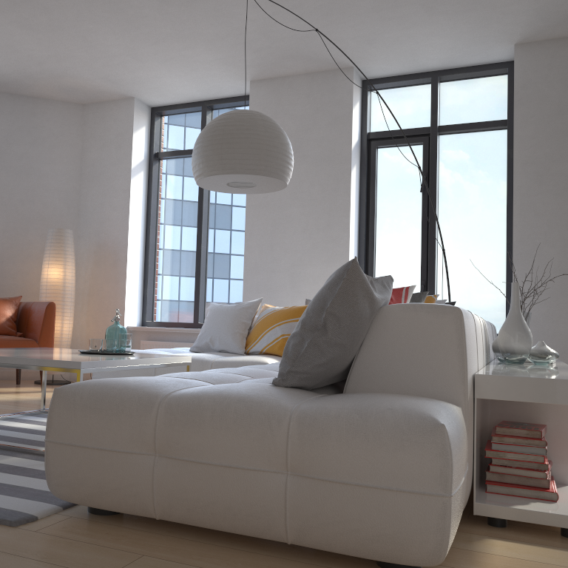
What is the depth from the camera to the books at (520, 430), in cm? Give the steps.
Edge pixels: (495, 427), (545, 432)
Physical size across the line of sight ≈ 18.8 cm
Size in pixels = √((545 - 495)² + (432 - 427)²) = 50 px
Focal length ≈ 660 px
Distance from the camera = focal length × physical size / size in pixels = 660 × 18.8 / 50 = 248.2 cm
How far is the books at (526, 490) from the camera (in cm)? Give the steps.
Edge pixels: (485, 481), (557, 491)
Physical size across the line of sight ≈ 26.3 cm
Size in pixels = √((557 - 485)² + (491 - 481)²) = 73 px
Distance from the camera = focal length × physical size / size in pixels = 660 × 26.3 / 73 = 237.8 cm
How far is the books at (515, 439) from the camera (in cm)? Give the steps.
Edge pixels: (491, 434), (547, 445)
Physical size across the line of sight ≈ 20.8 cm
Size in pixels = √((547 - 491)² + (445 - 434)²) = 57 px
Distance from the camera = focal length × physical size / size in pixels = 660 × 20.8 / 57 = 240.8 cm
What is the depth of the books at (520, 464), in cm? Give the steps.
Edge pixels: (491, 464), (551, 465)
Physical size across the line of sight ≈ 22.3 cm
Size in pixels = √((551 - 491)² + (465 - 464)²) = 60 px
Distance from the camera = focal length × physical size / size in pixels = 660 × 22.3 / 60 = 245.3 cm
